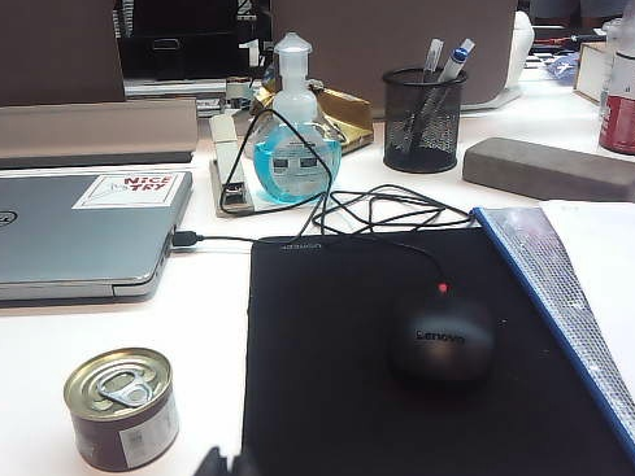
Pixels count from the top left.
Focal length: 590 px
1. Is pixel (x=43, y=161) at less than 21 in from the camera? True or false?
false
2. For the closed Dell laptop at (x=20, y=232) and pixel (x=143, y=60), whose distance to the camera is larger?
pixel (x=143, y=60)
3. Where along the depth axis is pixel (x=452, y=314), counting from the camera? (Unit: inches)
roughly 13.9 in
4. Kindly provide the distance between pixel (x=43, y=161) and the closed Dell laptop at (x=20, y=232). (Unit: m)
roughly 0.294 m
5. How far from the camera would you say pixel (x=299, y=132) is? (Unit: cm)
roughly 55.3 cm
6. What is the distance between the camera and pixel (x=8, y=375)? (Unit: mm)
roughly 357 mm
